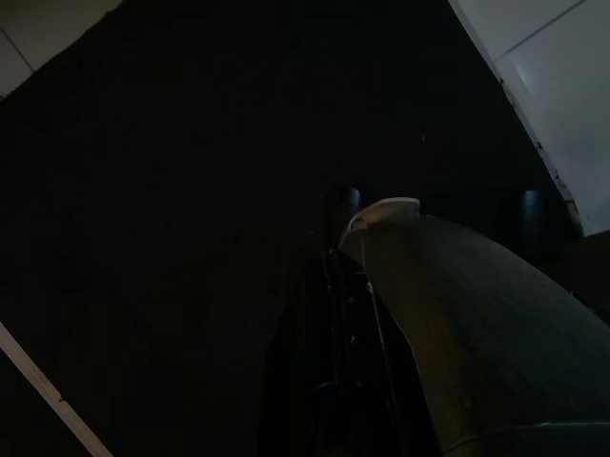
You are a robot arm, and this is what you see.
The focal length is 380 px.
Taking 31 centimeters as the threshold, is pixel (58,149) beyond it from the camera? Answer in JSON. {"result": true}
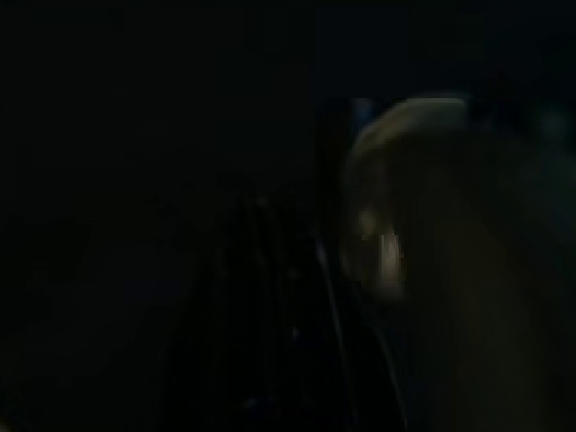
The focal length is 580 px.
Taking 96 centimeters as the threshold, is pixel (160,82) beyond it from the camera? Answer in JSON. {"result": false}
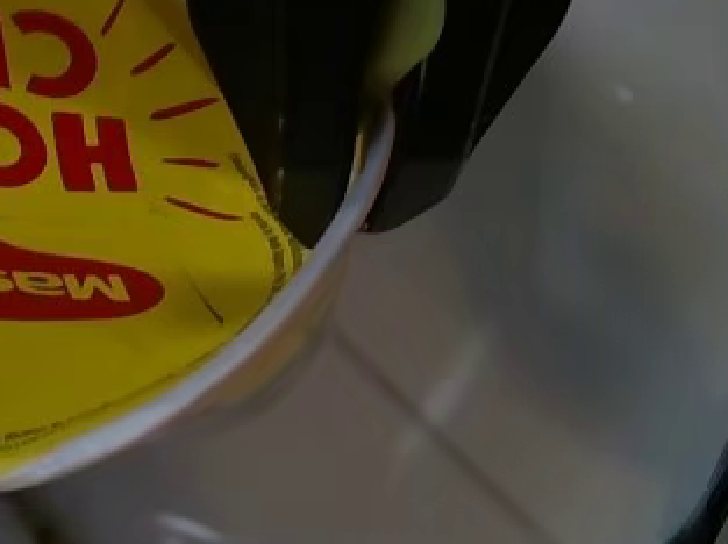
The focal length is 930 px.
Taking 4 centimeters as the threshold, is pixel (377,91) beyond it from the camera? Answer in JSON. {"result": true}
